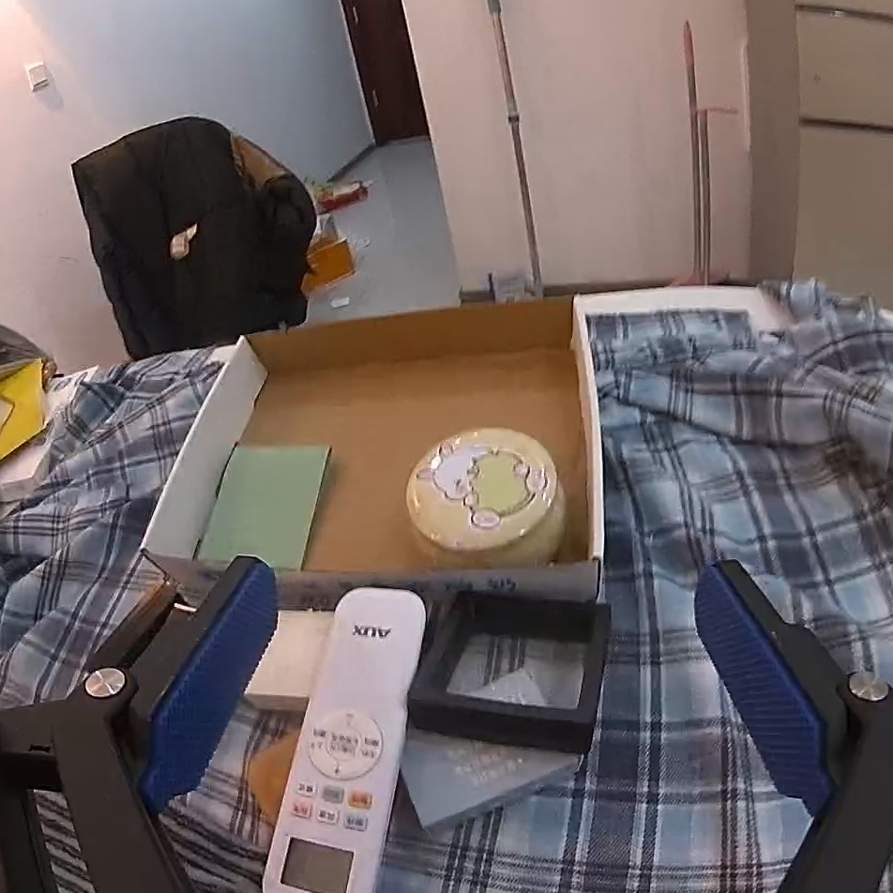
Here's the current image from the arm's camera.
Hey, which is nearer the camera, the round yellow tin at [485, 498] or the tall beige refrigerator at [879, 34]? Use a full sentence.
Of the two, the round yellow tin at [485, 498] and the tall beige refrigerator at [879, 34], the one nearest the camera is the round yellow tin.

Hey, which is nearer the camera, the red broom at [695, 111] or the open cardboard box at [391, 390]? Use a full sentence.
Of the two, the red broom at [695, 111] and the open cardboard box at [391, 390], the one nearest the camera is the open cardboard box.

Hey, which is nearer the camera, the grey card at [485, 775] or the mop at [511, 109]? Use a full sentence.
Of the two, the grey card at [485, 775] and the mop at [511, 109], the one nearest the camera is the grey card.

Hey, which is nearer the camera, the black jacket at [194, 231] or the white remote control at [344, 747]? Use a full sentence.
Of the two, the black jacket at [194, 231] and the white remote control at [344, 747], the one nearest the camera is the white remote control.

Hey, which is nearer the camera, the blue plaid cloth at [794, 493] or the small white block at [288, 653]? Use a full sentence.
Of the two, the blue plaid cloth at [794, 493] and the small white block at [288, 653], the one nearest the camera is the small white block.

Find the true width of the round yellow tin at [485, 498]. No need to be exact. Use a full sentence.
The span of the round yellow tin at [485, 498] from edge to edge is 72 mm.

